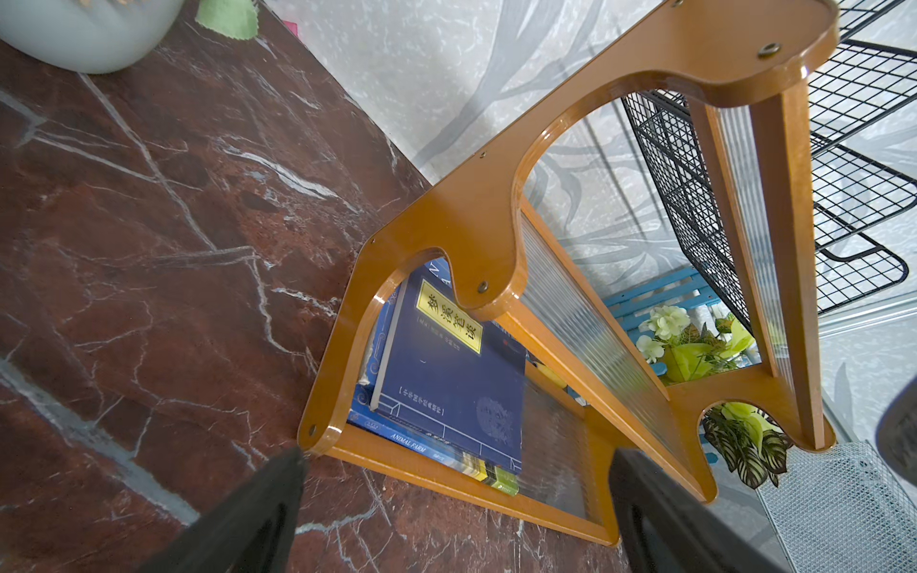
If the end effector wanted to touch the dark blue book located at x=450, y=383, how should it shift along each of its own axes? left 1 centimetre, down 11 centimetres, forward 15 centimetres
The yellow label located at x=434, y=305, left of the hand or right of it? left
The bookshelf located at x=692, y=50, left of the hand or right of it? right
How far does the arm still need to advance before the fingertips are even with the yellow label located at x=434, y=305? approximately 20 centimetres
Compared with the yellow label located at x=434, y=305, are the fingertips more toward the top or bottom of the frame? bottom
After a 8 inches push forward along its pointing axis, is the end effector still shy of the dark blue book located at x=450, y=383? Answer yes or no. no
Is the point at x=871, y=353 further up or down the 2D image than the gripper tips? up
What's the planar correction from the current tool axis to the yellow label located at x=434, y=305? left 2 centimetres, down 6 centimetres
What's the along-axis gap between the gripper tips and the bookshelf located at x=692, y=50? approximately 12 centimetres
